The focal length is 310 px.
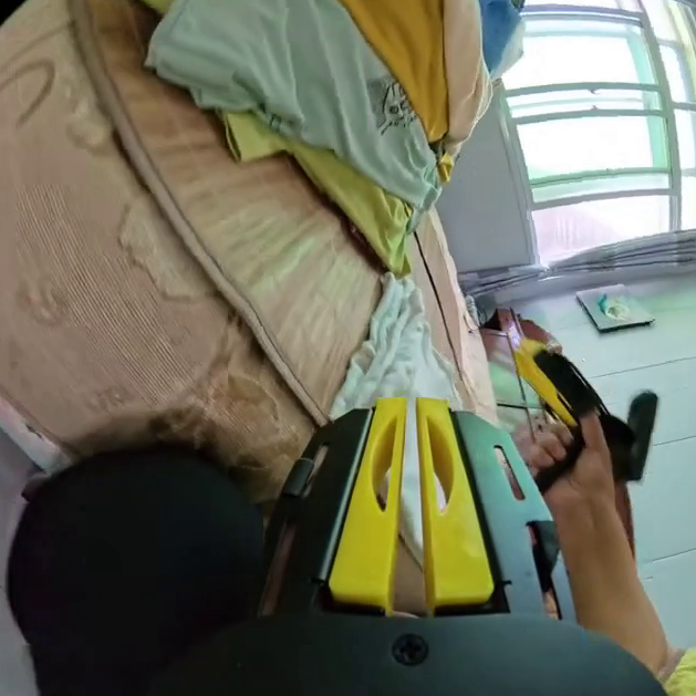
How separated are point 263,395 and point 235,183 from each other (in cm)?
20.3

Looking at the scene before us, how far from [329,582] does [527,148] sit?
11.839 ft

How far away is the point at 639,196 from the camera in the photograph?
2.267 m

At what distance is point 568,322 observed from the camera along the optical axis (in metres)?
2.769

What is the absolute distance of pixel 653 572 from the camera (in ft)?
2.809

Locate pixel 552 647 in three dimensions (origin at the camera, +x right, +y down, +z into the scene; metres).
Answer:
(0.034, 0.052, 0.029)

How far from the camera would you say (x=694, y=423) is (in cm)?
131.0

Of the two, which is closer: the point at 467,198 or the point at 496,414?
the point at 496,414

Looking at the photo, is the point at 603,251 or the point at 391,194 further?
the point at 603,251

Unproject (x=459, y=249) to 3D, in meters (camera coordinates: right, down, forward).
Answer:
(1.136, -1.083, 3.149)

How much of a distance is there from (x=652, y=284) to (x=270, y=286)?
4364 mm

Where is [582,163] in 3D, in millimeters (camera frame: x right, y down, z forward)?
(2263, -2095, 2415)

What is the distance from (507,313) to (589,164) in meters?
1.938

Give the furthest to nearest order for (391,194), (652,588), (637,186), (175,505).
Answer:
(637,186) > (652,588) > (391,194) > (175,505)

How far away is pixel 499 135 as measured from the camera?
235.7 cm

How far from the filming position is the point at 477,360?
6.871 ft

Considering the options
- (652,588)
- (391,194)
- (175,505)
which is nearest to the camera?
(175,505)

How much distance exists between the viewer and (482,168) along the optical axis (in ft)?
8.509

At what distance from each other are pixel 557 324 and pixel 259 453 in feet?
11.256

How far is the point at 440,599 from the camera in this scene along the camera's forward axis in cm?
5.0

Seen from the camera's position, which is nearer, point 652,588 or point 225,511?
point 225,511

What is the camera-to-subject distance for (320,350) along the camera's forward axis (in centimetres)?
34.5

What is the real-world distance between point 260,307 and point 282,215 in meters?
0.144
